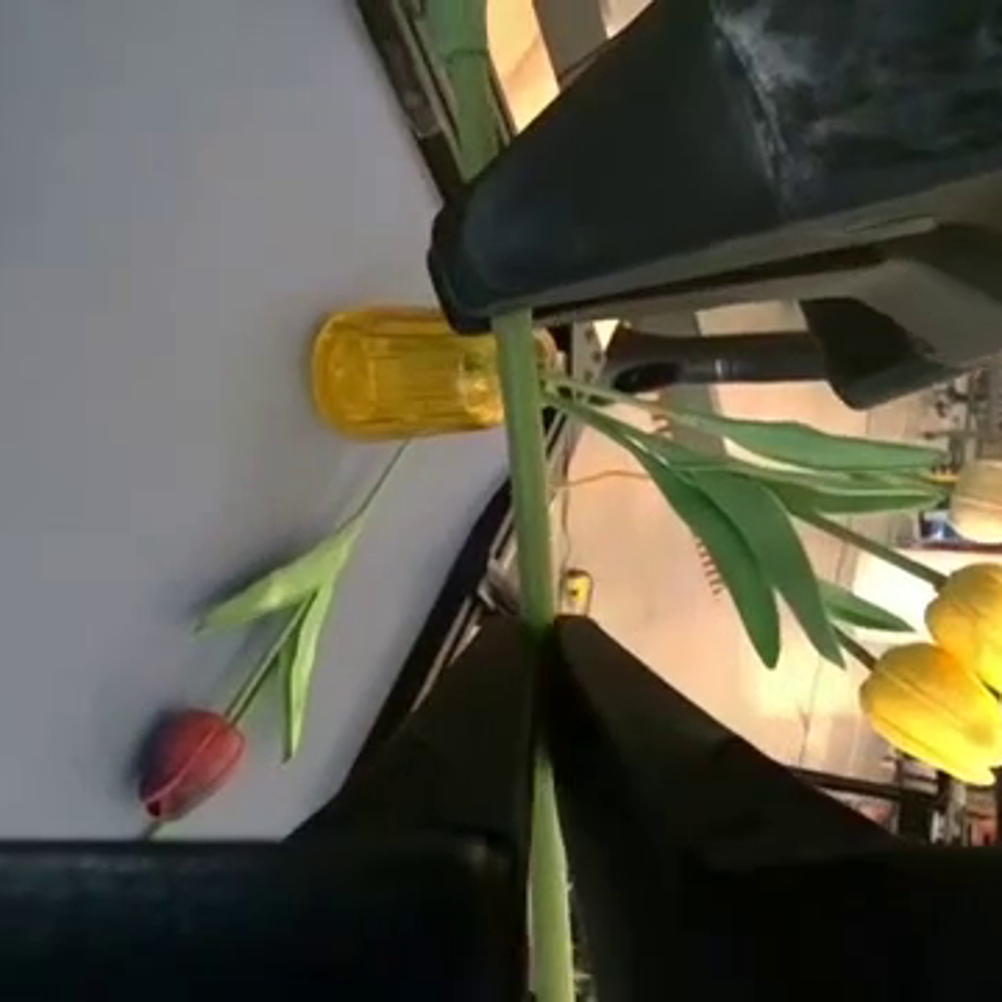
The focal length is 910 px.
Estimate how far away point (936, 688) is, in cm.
27.3
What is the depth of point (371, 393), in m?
0.424
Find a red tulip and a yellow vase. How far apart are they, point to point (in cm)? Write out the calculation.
Red tulip: at (199, 741), depth ≈ 36.3 cm
Yellow vase: at (402, 374), depth ≈ 41.3 cm
Difference across the image ≈ 17.4 cm
Depth difference = 41.3 - 36.3 = 5.0 cm
Total distance = sqrt(difference across the image^2 + depth difference^2) = sqrt(17.4^2 + 5.0^2) = 18.1 cm
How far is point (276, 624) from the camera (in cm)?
41.8
